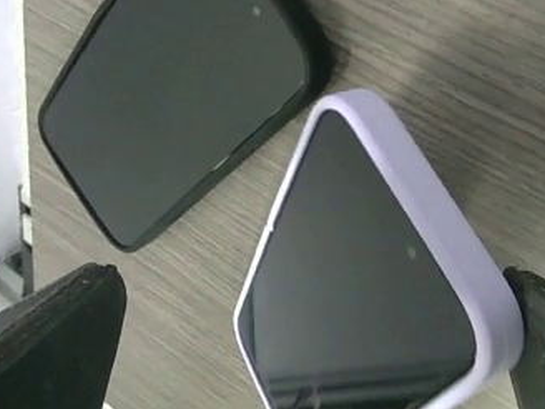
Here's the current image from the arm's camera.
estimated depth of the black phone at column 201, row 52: 21 centimetres.
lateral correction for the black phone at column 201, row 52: Left.
